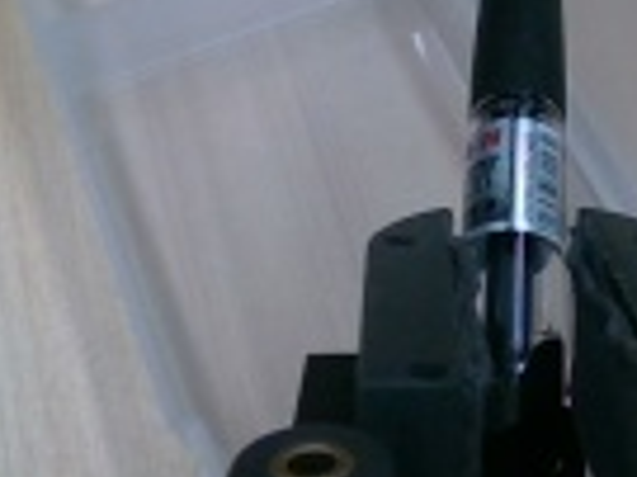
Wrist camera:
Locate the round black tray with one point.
Round black tray not found.
